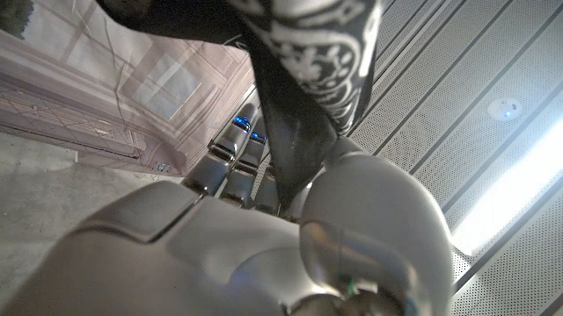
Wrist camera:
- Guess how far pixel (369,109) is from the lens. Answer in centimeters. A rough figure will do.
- Estimated at 121 cm.
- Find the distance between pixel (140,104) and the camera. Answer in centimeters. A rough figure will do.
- Maybe 58 cm.
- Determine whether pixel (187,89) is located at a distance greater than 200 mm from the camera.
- yes
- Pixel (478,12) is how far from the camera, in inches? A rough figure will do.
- The depth is 43 in.
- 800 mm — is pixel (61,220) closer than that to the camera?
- yes
